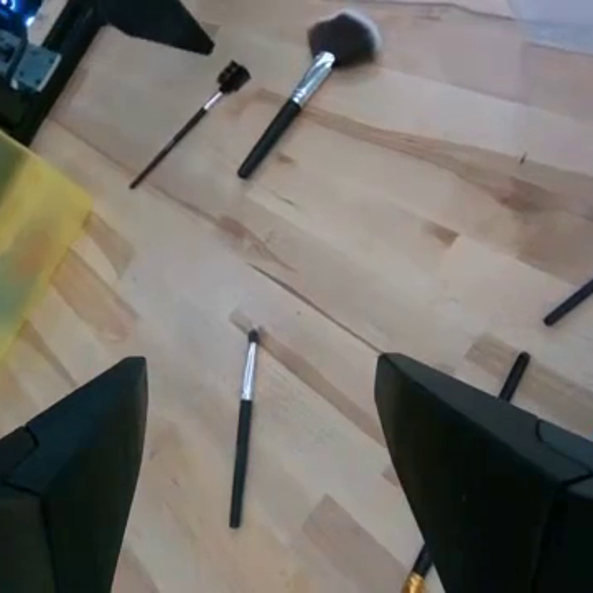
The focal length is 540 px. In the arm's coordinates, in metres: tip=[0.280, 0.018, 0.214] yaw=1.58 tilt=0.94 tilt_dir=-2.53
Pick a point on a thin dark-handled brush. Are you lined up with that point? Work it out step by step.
Thin dark-handled brush: at (509, 384)
Spot straight below the gripper: (512, 453)
Error right in the picture ≈ 0.005 m
Error up in the picture ≈ 0.035 m
Picture right, in the arm's axes = (cos(yaw), sin(yaw)) = (cos(1.58), sin(1.58)) = (-0.009, 1.000)
Picture up, in the arm's axes = (-sin(yaw), cos(yaw)) = (-1.000, -0.009)
Move = error right × picture right + error up × picture up = 0.005 × (-0.009, 1.000) + 0.035 × (-1.000, -0.009) = (-0.035, 0.005) m
Target = tip + move = (0.280, 0.018) + (-0.035, 0.005) = (0.245, 0.023) m
Length of the move = √((-0.035)² + 0.005²) = 0.035 m
Lined up (within 0.02 m)? 0.035 ≥ 0.02, so no
